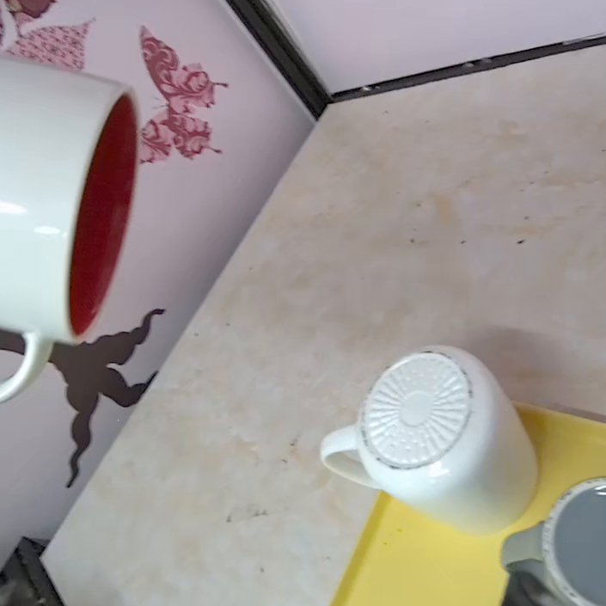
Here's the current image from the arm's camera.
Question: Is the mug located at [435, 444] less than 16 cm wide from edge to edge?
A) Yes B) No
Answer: A) Yes

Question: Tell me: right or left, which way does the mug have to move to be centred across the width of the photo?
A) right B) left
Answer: B) left

